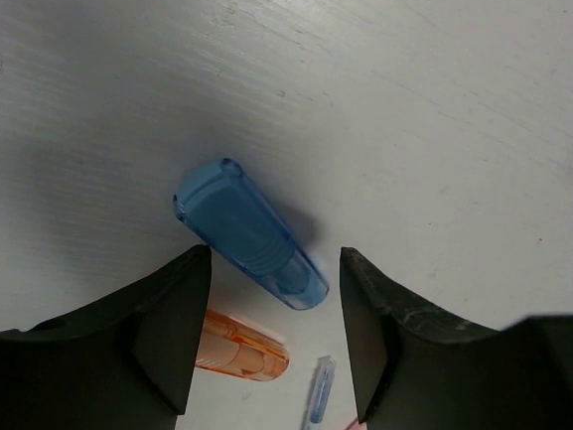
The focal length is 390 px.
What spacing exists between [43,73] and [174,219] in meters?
0.061

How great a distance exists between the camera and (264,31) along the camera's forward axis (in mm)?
116

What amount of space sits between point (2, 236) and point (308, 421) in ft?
0.674

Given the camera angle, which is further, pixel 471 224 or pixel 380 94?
pixel 471 224

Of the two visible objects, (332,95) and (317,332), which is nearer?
(332,95)

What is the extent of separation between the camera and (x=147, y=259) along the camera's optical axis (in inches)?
5.88

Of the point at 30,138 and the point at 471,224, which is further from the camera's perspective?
the point at 471,224

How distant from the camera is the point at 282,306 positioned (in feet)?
0.610

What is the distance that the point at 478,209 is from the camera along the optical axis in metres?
0.190

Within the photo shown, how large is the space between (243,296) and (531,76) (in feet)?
0.496

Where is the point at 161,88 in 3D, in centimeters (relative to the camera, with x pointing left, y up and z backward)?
(3.8, 3.8, -11.7)

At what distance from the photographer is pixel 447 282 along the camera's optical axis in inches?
8.48

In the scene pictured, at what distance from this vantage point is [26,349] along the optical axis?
0.152ft

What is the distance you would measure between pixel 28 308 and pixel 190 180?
0.081 m

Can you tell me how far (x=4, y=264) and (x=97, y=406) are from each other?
0.095 metres

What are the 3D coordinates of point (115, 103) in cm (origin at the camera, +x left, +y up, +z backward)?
(5.1, 3.3, -11.5)

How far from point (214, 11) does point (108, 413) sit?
0.336ft

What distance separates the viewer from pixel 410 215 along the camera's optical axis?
0.584 feet

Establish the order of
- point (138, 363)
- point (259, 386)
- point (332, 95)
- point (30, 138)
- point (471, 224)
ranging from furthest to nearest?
point (259, 386) > point (471, 224) > point (332, 95) > point (30, 138) > point (138, 363)

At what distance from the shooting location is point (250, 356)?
0.601 ft

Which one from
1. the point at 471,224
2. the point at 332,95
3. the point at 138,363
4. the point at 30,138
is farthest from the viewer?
the point at 471,224

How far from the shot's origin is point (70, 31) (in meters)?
0.102

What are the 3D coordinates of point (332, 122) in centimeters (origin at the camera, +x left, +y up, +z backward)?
(-1.7, 3.3, -14.0)
